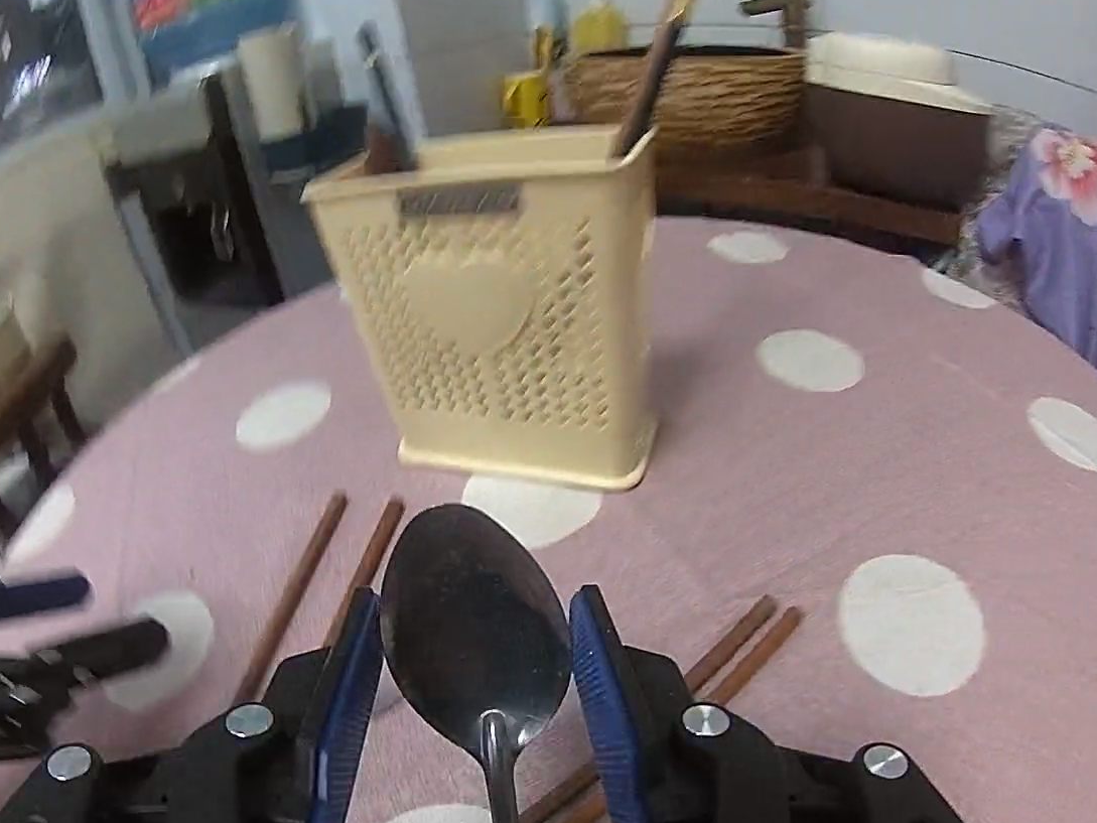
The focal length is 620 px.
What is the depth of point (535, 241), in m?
0.220
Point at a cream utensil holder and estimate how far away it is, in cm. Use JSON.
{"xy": [507, 340], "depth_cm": 25.7}
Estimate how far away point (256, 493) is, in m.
0.338
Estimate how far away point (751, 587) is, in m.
0.228
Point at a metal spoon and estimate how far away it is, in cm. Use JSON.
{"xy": [477, 609], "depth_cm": 12.0}
